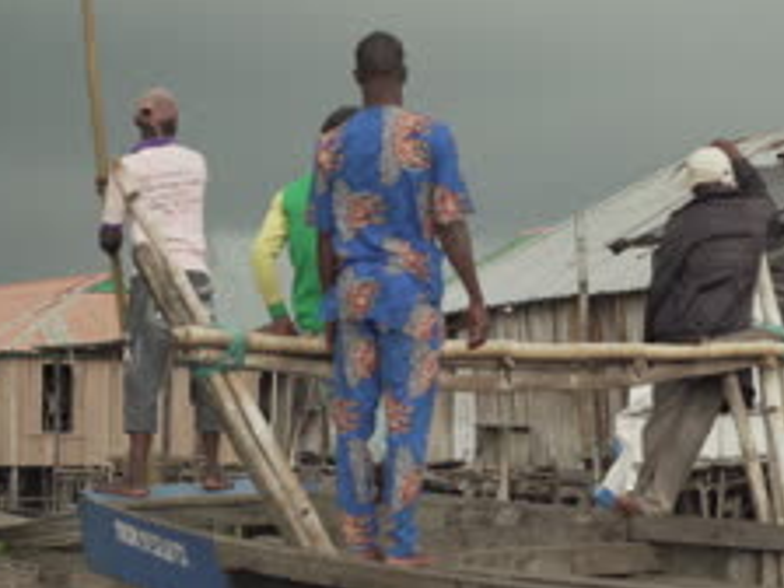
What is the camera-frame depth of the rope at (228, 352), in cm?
645.7
